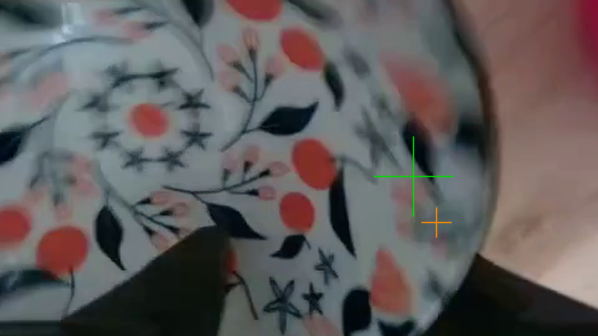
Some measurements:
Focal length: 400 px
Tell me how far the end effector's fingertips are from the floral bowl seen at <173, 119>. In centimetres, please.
about 5 cm
